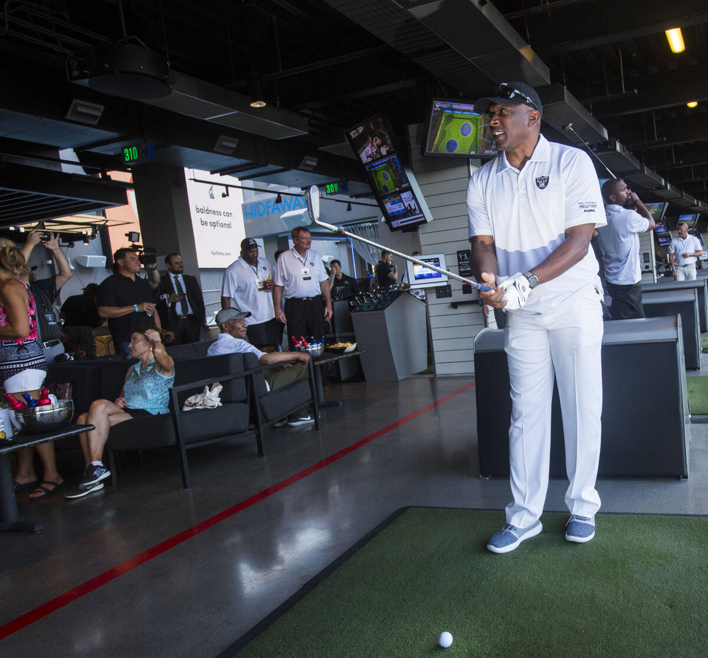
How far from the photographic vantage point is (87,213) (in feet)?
50.1

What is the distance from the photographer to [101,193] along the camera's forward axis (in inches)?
397

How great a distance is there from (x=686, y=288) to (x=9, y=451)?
7520 millimetres

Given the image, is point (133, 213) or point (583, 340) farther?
point (133, 213)

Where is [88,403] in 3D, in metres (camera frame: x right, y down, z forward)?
(-2.14, 0.60, 5.26)

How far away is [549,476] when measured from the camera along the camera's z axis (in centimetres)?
359

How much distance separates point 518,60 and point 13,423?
5.04 meters

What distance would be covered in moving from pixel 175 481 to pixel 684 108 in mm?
12587

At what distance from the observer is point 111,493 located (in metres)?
4.38

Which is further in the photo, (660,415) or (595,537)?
(660,415)

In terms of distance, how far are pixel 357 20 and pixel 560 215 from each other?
2.89m

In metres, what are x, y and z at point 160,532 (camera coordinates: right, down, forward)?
(-1.05, 1.10, 3.53)

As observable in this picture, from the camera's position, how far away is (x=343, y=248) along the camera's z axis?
2672 cm

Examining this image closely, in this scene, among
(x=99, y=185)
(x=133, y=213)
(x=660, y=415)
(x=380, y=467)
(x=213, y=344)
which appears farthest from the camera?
(x=133, y=213)

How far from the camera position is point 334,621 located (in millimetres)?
2285

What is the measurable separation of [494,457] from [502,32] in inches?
136

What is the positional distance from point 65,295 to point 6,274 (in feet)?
49.0

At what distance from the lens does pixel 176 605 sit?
8.64 ft

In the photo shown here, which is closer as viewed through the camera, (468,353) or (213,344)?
(213,344)

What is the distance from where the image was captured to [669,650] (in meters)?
1.90

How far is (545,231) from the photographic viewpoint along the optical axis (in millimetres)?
2723

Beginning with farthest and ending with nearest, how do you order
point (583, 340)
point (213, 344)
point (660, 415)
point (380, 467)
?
point (213, 344)
point (380, 467)
point (660, 415)
point (583, 340)

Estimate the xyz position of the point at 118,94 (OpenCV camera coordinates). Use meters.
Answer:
(-1.90, -1.90, 5.26)
